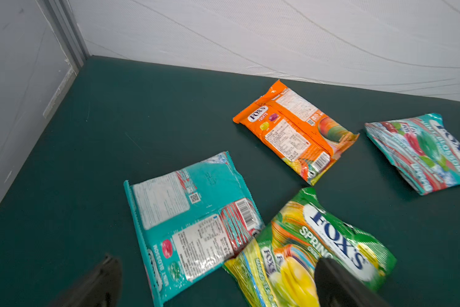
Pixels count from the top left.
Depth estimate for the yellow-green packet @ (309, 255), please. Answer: Approx. 23.9 cm.
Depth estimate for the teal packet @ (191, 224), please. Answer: Approx. 24.5 cm.
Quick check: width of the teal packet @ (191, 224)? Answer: Approx. 14.6 cm.
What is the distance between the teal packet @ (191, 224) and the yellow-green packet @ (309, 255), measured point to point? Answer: Approx. 14.1 cm.
